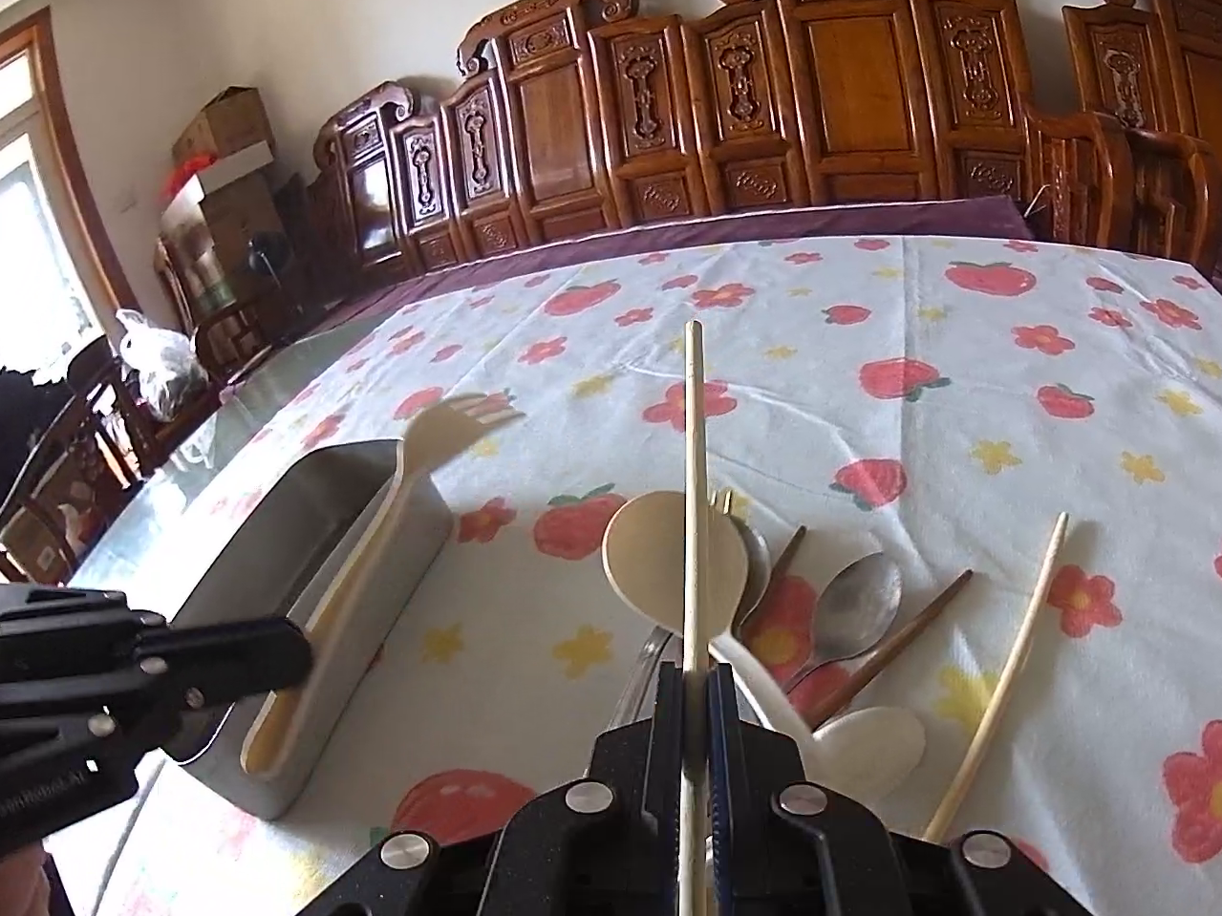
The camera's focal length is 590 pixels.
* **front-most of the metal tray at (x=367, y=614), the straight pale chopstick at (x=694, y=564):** straight pale chopstick
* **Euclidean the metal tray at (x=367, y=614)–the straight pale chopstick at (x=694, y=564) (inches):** 7.6
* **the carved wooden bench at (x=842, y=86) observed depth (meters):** 0.880
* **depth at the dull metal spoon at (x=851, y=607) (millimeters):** 208
